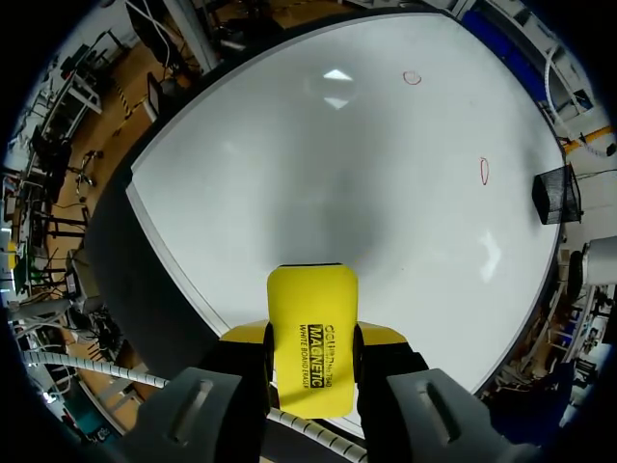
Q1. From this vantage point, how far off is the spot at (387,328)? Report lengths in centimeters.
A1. 8.7

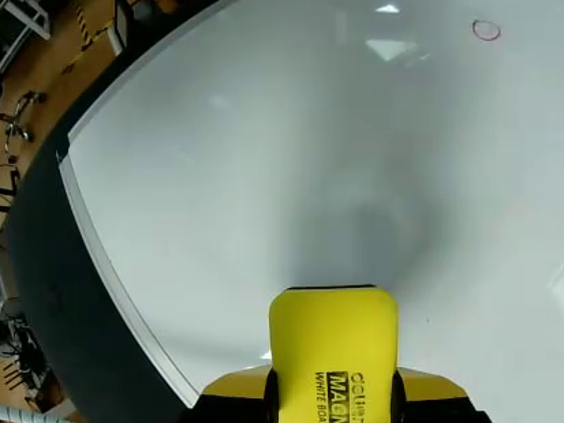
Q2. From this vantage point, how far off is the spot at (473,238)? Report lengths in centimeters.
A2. 15.3

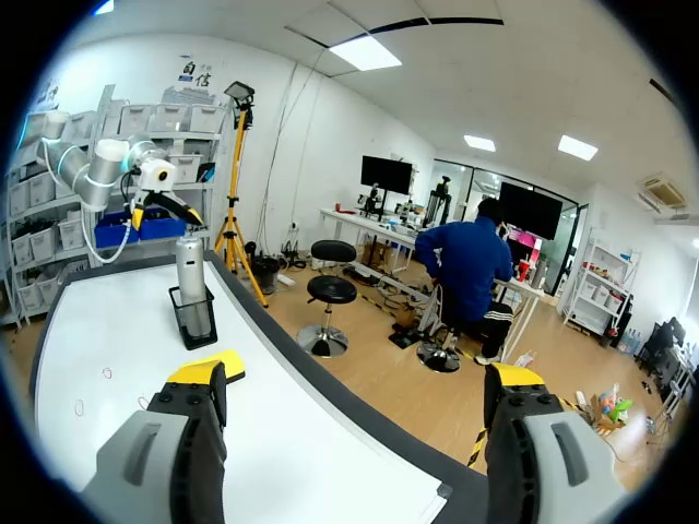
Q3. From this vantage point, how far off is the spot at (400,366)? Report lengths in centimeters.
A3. 150.8

